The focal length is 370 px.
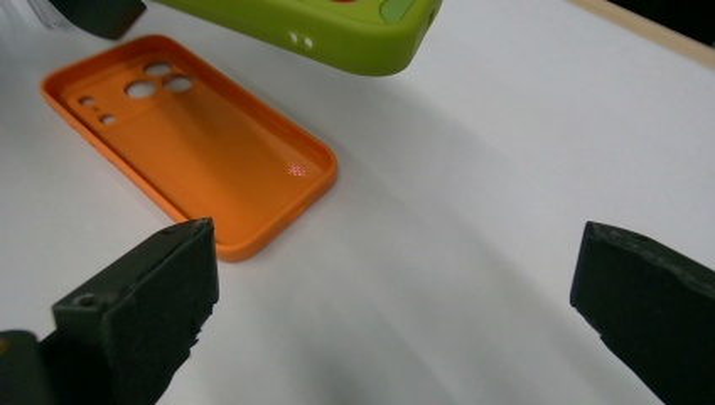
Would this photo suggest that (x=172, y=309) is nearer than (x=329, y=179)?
Yes

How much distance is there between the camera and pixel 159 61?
222mm

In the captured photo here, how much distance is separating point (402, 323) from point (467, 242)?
1.98 inches

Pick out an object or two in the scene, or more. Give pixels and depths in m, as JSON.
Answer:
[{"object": "orange phone case", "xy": [203, 159], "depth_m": 0.182}]

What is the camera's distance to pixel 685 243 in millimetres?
177

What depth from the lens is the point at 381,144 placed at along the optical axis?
0.663ft

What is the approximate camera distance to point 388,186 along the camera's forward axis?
185 millimetres

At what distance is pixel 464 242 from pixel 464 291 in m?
0.02

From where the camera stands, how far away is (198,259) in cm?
7.5

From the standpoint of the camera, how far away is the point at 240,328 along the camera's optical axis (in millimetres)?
139

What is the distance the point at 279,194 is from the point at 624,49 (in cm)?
28.8

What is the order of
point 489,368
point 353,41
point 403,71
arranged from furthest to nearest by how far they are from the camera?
point 403,71 > point 489,368 > point 353,41

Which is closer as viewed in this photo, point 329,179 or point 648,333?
point 648,333

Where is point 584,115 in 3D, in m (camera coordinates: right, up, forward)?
(0.143, 0.055, 0.229)

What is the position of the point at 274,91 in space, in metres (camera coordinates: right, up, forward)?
(-0.050, 0.066, 0.221)

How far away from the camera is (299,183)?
178mm

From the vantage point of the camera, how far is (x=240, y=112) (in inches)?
8.02

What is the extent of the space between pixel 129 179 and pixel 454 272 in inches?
6.10
